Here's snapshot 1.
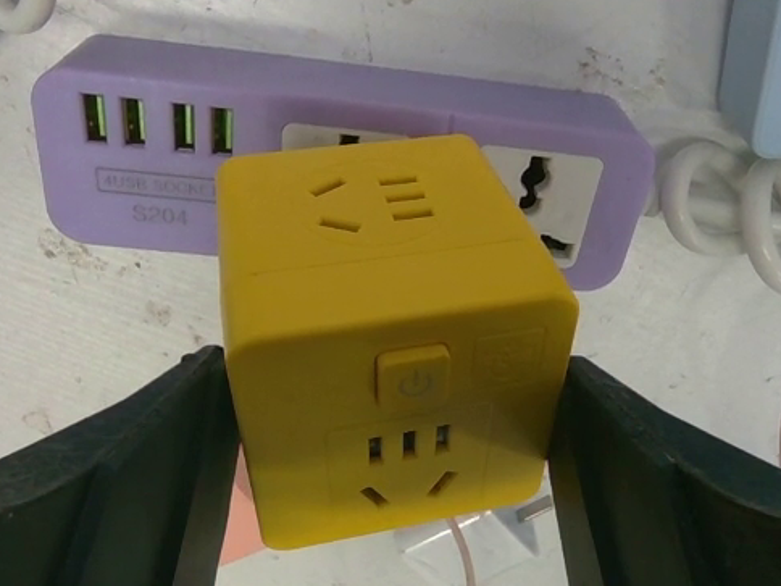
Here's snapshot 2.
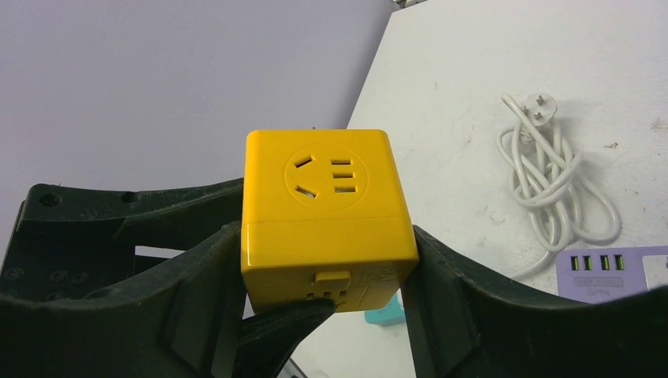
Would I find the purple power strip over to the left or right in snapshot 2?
Right.
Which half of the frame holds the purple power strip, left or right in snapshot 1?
Left.
